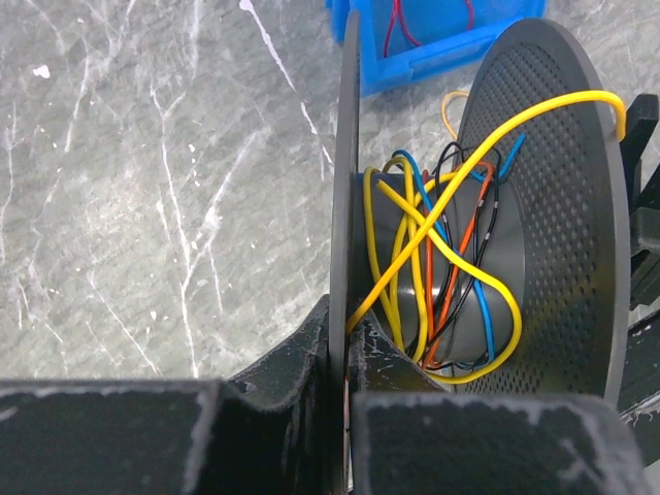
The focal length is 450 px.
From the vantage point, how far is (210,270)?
0.387 m

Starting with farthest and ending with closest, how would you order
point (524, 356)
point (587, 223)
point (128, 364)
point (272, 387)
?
point (128, 364) → point (524, 356) → point (587, 223) → point (272, 387)

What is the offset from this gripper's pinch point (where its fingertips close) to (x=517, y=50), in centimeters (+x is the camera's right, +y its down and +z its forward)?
(6.2, -9.0, 0.7)

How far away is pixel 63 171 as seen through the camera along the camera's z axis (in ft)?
1.267

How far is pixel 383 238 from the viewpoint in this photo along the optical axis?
6.09 inches

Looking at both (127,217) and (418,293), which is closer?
(418,293)

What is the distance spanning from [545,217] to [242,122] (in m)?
0.310

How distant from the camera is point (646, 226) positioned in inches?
7.76

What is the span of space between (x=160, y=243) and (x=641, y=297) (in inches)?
14.03

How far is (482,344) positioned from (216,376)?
0.936ft

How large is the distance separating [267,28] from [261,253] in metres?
0.196

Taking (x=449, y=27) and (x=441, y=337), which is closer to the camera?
(x=441, y=337)

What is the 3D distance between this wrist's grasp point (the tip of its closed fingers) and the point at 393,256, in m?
0.022

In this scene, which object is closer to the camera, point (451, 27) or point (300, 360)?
point (300, 360)

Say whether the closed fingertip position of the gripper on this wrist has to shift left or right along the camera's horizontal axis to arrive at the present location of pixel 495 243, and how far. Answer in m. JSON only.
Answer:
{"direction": "right", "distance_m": 0.051}

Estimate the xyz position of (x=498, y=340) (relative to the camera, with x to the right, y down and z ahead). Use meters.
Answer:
(0.059, 0.033, 0.150)

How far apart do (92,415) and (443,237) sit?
130 millimetres

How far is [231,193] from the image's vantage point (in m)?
0.389

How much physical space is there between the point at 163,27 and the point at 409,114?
224 mm

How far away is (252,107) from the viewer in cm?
39.1

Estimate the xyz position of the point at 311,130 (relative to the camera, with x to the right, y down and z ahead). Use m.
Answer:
(-0.015, -0.102, 0.392)

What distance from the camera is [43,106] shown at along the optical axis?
1.270 feet

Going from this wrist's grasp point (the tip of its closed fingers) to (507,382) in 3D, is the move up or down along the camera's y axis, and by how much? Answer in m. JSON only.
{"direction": "down", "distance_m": 0.028}

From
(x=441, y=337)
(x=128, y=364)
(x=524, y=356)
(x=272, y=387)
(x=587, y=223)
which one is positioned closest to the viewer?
(x=272, y=387)

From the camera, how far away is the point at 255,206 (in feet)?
1.276

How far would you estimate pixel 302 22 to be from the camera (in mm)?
394

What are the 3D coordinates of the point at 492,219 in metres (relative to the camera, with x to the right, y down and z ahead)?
(0.057, -0.010, 0.151)
